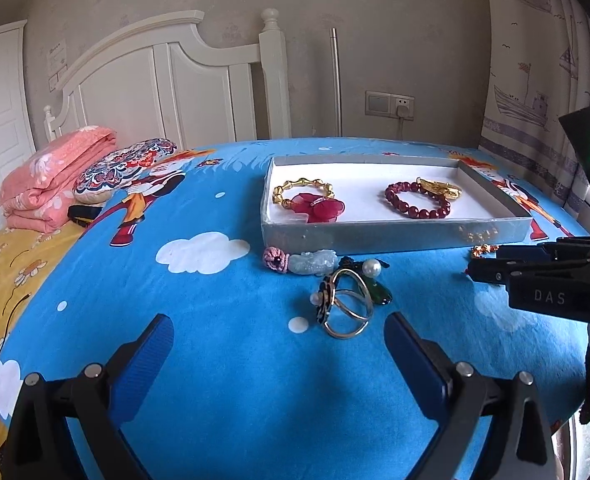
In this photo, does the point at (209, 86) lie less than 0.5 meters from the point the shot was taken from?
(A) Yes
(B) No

(B) No

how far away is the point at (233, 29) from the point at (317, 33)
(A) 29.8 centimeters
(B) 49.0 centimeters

(A) 29.8 centimeters

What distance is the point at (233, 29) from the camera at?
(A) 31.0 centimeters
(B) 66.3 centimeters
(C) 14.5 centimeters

(B) 66.3 centimeters

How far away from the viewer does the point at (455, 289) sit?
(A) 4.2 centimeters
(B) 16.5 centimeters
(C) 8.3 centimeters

(B) 16.5 centimeters

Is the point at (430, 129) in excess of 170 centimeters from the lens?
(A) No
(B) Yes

(A) No

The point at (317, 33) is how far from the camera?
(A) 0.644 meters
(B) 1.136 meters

(A) 0.644 meters

